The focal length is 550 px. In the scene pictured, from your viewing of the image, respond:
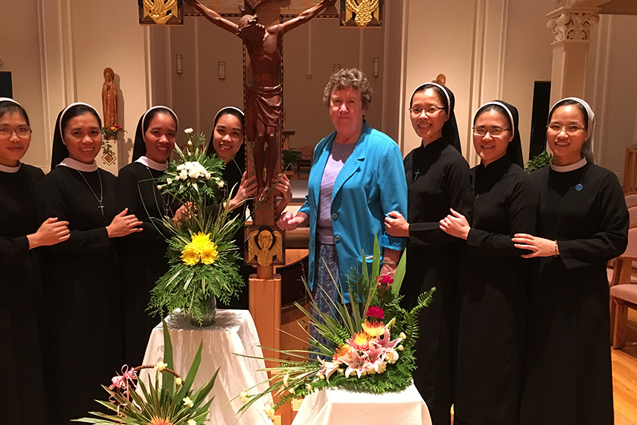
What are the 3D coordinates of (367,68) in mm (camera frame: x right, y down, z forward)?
(1378, -4022, 15347)

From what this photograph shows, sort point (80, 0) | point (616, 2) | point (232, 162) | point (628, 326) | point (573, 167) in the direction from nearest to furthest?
point (573, 167) → point (232, 162) → point (628, 326) → point (616, 2) → point (80, 0)

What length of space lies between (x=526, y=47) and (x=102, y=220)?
9.89 m

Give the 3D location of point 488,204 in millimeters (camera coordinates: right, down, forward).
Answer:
(809, -41, 2646)

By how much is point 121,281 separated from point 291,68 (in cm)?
1340

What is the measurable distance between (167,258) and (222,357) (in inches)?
28.1

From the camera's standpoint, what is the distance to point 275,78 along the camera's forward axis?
2720 mm

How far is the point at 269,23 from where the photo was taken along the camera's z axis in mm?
2736

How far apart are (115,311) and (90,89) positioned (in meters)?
8.76

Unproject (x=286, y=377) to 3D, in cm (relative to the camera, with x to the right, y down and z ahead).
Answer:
(-13, 65, 220)

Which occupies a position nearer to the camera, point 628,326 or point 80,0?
point 628,326

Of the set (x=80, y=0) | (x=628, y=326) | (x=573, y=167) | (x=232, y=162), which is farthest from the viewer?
(x=80, y=0)

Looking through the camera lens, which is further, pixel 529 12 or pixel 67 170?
pixel 529 12

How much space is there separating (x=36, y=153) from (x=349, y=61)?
875 cm

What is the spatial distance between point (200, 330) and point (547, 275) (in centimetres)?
165

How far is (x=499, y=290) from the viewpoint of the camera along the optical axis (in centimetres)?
263

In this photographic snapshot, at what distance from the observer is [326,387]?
212 cm

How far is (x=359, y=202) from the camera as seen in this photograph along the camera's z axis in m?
2.64

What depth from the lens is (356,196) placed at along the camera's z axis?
2.64 m

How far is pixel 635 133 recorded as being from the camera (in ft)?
40.5

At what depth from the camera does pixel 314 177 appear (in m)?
2.75

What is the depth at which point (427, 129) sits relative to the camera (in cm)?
272

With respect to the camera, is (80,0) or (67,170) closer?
(67,170)
